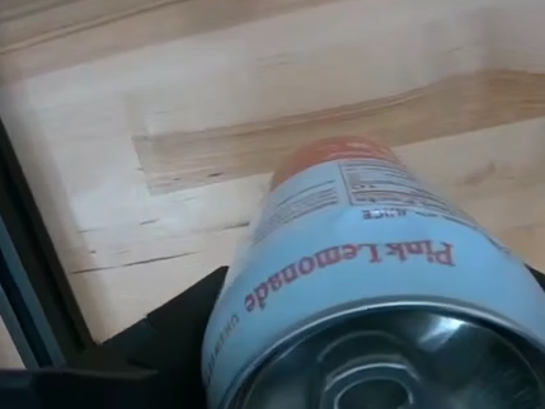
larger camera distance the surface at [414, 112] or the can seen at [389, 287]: surface at [414, 112]
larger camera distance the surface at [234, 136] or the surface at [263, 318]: surface at [234, 136]
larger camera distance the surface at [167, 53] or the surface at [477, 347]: surface at [167, 53]
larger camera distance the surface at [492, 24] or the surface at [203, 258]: surface at [203, 258]
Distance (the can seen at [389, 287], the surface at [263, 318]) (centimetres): 1.9
